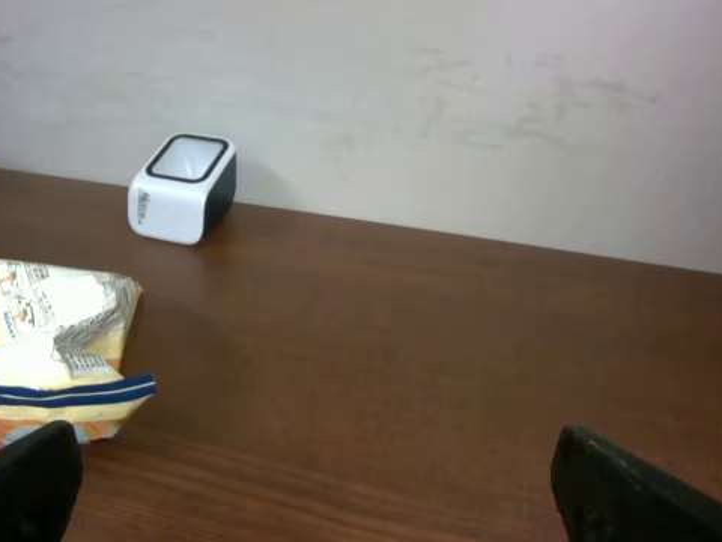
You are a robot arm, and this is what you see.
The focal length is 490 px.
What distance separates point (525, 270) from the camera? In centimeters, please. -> 57.2
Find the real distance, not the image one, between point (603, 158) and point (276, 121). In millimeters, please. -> 383
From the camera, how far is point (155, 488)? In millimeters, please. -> 267
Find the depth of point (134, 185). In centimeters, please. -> 50.3
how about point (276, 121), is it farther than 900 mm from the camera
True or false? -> False
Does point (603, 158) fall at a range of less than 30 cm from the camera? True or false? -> False
